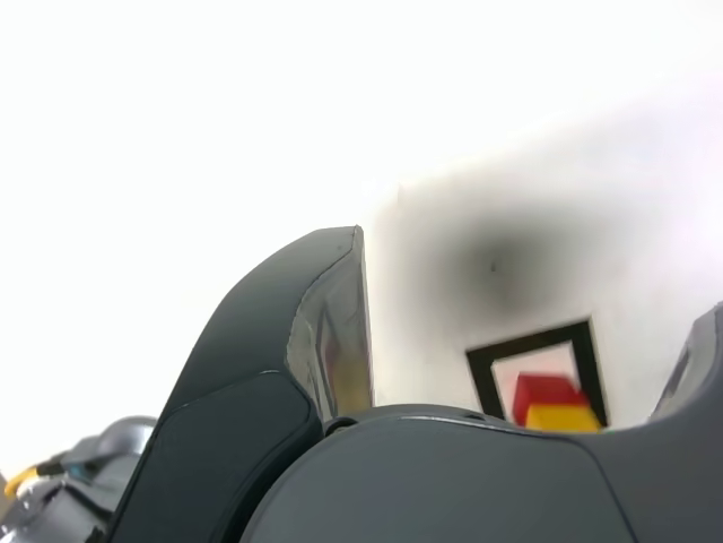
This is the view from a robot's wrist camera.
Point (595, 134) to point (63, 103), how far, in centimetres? 36.4 cm
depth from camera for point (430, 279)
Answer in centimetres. 33.0 cm
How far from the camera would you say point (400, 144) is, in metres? 0.299 m
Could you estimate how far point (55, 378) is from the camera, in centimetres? 38.9 cm
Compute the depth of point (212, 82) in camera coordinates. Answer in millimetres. 294 mm
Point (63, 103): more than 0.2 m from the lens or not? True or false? true
